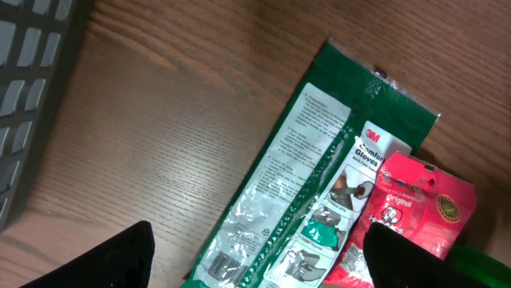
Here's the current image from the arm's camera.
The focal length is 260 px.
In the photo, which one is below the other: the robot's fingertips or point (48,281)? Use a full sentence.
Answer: Point (48,281) appears below the robot's fingertips in the photo.
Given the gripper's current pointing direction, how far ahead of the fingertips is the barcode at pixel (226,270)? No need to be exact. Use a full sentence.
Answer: Depth-wise, along the approach, the barcode at pixel (226,270) lies in front of the fingers by 12 centimeters.
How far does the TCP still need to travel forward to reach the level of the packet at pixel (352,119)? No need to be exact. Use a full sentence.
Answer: The forward distance from the fingertips along the approach axis to the packet at pixel (352,119) is 17 centimeters.
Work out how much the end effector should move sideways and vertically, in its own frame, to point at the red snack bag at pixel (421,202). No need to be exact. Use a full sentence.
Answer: The in-plane displacement from the gripper axis to the red snack bag at pixel (421,202) amounts to 16 centimeters to the right and 9 centimeters down.
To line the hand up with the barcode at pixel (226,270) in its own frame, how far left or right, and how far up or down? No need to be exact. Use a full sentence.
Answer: Aligning the claw with the barcode at pixel (226,270) in the gripper's own frame takes 3 centimeters to the left and 17 centimeters down.
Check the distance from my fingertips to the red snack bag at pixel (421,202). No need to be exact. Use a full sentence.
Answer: The gap from the gripper tips to the red snack bag at pixel (421,202) is around 22 centimeters.
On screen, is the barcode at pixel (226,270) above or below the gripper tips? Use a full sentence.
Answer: The barcode at pixel (226,270) appears below the gripper tips in the camera image.
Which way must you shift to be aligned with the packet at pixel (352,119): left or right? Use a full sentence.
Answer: To reach the packet at pixel (352,119), the hand has to go right.
